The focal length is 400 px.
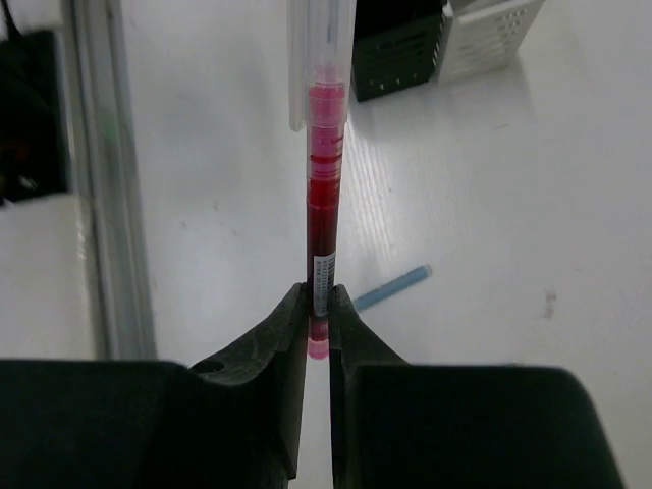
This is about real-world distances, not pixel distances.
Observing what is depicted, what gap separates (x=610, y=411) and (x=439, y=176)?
259mm

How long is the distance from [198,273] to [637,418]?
42.7cm

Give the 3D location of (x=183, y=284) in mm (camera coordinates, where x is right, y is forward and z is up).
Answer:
(-156, 411, -44)

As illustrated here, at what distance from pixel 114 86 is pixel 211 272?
0.25m

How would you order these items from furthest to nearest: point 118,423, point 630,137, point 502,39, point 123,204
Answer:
point 123,204, point 630,137, point 502,39, point 118,423

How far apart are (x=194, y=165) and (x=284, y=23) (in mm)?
182

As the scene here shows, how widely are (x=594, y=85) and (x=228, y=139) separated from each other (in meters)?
0.37

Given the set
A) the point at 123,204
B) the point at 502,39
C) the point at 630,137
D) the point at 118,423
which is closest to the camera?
the point at 118,423

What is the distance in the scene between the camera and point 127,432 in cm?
3.0

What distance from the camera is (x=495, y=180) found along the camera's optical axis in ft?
1.26

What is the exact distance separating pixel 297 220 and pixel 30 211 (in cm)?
29.9

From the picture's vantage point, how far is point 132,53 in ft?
1.48

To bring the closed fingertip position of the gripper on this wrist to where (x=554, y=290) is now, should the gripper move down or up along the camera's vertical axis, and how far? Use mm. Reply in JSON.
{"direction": "down", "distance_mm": 26}

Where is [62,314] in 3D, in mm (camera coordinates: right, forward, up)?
(-286, 416, -76)

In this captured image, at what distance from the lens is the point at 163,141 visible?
43.3cm

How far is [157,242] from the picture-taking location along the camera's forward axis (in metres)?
0.42

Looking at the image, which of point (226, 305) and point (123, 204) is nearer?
point (226, 305)

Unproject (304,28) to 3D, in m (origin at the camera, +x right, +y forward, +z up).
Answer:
(-0.007, 0.086, 0.046)

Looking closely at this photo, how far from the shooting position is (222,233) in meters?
0.41

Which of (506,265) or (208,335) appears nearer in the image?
(506,265)

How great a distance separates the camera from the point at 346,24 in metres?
0.09

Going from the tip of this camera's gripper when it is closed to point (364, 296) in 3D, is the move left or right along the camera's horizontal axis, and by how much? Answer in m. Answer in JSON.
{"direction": "right", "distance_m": 0.034}

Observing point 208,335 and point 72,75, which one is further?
point 72,75

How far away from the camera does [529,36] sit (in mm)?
396

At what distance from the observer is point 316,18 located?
0.277 ft

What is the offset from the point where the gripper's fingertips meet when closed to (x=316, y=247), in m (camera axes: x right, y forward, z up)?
(0.000, -0.027, 0.017)

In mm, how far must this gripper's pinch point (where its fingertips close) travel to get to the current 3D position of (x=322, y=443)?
93
